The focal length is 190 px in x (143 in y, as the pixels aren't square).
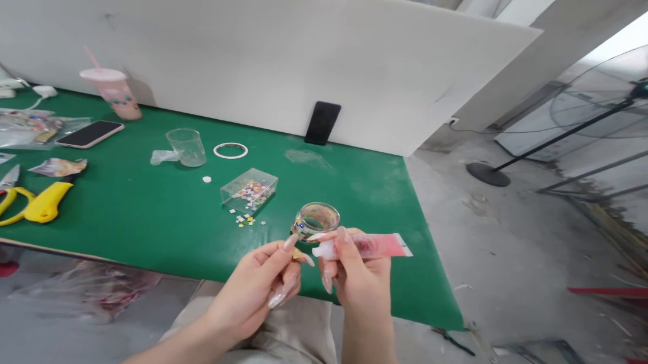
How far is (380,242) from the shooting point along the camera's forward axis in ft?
0.606

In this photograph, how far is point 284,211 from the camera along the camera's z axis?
1.320ft

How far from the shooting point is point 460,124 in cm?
210.4

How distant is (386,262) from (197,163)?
0.488 metres

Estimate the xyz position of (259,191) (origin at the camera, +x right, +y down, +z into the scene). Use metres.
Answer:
(-0.151, 0.029, 0.416)

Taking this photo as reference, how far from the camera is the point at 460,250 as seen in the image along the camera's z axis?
1.462 metres

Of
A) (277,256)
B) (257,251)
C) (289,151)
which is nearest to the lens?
(277,256)

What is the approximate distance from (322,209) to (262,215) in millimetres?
131

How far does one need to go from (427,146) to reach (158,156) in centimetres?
226.5

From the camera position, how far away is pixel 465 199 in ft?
6.367

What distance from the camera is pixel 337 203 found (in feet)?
1.525

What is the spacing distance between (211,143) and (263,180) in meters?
0.260

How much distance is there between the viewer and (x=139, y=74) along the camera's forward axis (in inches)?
20.00

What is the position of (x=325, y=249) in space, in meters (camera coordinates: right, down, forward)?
(0.001, 0.080, 0.166)

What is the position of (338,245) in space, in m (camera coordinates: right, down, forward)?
(0.012, 0.075, 0.167)

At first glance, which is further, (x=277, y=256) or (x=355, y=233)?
(x=355, y=233)

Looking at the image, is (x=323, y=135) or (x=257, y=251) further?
(x=323, y=135)

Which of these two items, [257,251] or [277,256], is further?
[257,251]

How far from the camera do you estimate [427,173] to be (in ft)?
6.813

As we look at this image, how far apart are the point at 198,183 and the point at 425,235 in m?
0.549

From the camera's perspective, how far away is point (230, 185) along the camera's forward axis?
1.346 ft

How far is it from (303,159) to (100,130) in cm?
56.0

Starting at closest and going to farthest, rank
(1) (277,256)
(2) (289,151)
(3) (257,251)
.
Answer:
(1) (277,256)
(3) (257,251)
(2) (289,151)
